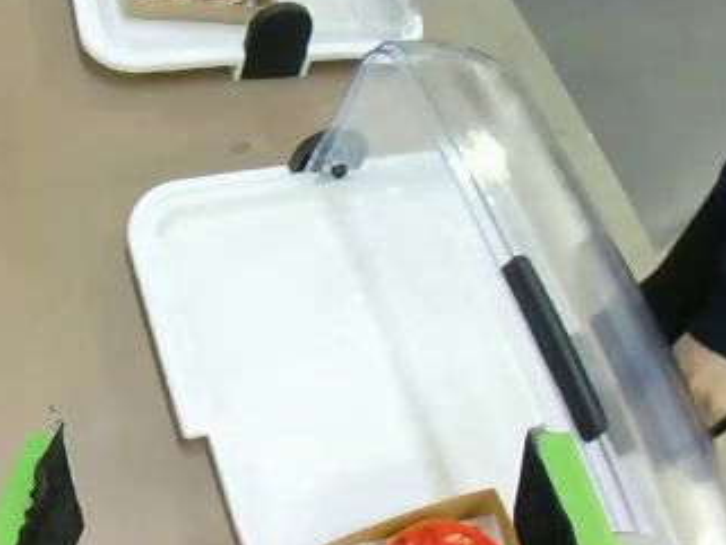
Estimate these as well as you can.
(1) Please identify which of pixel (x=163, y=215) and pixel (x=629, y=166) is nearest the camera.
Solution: Pixel (x=163, y=215).
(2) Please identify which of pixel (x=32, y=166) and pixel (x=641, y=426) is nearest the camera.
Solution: Pixel (x=641, y=426).
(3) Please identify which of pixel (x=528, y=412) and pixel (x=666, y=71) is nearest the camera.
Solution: Pixel (x=528, y=412).
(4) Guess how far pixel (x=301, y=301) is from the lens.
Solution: 56.8 cm.
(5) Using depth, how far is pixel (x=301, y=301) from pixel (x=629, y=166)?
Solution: 182.5 cm.
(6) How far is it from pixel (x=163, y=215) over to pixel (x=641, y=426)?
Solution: 33.6 cm.
